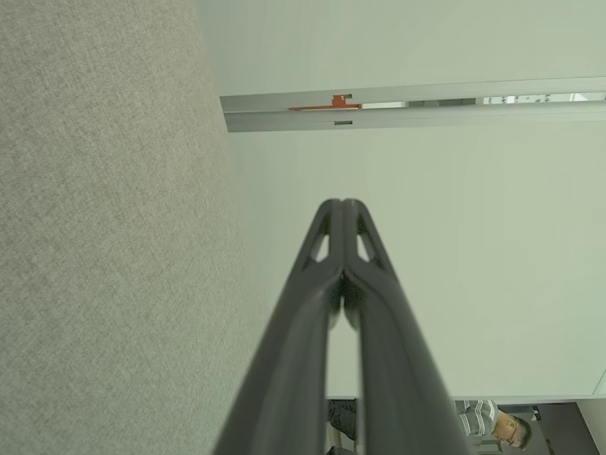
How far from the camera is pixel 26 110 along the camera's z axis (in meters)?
0.17

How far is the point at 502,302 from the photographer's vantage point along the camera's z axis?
955 millimetres

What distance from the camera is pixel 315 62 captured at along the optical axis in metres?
0.67

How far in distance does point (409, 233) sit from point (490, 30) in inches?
17.39

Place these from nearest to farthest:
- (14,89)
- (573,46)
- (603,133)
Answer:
1. (14,89)
2. (573,46)
3. (603,133)

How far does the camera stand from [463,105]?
0.69 m

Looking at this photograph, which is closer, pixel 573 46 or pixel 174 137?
pixel 174 137

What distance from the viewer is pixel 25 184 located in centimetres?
17.1

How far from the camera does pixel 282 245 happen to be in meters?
0.94

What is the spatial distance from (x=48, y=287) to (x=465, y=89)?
68.7cm

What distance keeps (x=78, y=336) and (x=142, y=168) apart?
103mm

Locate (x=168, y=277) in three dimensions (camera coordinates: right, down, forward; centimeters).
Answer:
(-9.4, 3.5, 28.5)

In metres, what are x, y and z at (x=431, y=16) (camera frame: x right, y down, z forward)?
(0.213, -0.349, 0.604)

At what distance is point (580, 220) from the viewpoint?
0.79m

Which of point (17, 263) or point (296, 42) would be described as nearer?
point (17, 263)

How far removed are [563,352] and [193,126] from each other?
3.745ft

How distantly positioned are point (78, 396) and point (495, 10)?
0.72 meters

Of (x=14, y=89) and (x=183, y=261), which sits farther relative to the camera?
(x=183, y=261)

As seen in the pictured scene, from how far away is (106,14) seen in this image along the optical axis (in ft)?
0.70

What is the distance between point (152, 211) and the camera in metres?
0.26

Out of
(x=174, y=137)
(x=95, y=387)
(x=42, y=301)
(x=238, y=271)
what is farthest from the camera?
(x=238, y=271)

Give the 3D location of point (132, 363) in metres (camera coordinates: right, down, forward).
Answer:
(-0.101, 0.080, 0.246)

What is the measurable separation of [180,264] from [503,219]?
0.74m
